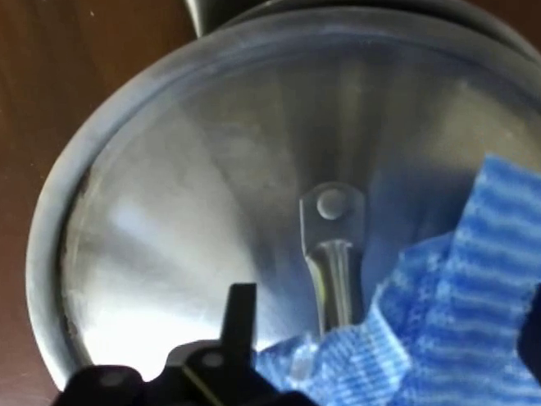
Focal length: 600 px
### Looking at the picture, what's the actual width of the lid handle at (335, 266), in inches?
0.6 inches

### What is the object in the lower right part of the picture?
It is a crumpled blue cloth with paler stripes.

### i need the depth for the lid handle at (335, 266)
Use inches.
6.6 inches

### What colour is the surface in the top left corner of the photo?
Dark reddish brown

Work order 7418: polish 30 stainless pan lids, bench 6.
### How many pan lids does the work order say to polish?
The work order says to polish 30 pan lids.

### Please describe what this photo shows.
A round, shiny metal lid with a metal handle fills most of the view, resting over a dark brown surface. A blue cloth with lighter stripes covers part of the lid and its handle at the lower right. Black gripper parts reach in from the bottom edge.

